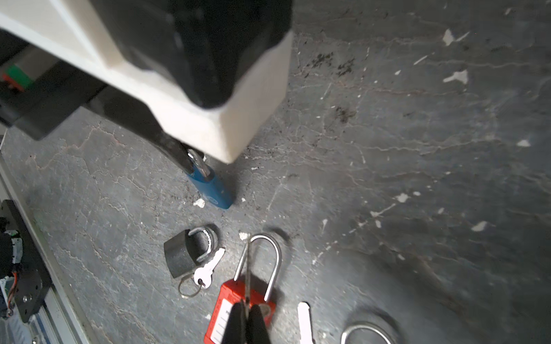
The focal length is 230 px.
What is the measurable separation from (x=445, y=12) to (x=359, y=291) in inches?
6.69

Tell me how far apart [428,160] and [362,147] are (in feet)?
0.121

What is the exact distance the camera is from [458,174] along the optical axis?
0.478ft

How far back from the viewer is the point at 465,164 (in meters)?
0.145

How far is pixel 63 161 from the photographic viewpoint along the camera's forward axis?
299 mm

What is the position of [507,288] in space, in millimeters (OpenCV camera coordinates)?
(116, 55, 132)

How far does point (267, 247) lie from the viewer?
176 millimetres

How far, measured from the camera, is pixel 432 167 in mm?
150

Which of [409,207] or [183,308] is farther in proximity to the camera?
[183,308]

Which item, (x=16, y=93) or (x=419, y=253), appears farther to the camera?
(x=419, y=253)

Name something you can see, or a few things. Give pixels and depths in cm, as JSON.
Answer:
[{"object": "black padlock", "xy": [180, 256], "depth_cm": 18.7}]

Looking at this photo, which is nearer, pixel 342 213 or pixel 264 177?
pixel 342 213

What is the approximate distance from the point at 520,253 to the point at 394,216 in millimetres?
55

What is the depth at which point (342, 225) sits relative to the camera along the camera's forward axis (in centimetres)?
16.1

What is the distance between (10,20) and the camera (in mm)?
57

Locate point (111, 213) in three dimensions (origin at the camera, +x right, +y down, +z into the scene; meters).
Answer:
(-0.191, 0.045, 0.245)

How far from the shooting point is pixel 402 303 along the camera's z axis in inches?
5.66

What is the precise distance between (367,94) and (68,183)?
1.224 ft
